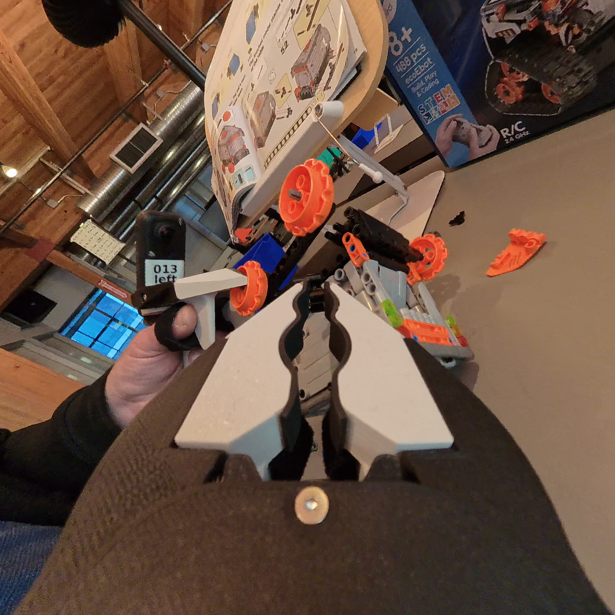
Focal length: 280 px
In this photo, does the spot at pixel (476,124) lie less than 20 cm from the point the shot was taken from?

No

Let me know the depth of the printed box located at (526,46).

23.2 cm from the camera.

Camera-to-open instruction booklet located at (278,83) range?

The camera is 33.8 cm from the open instruction booklet located at (278,83).

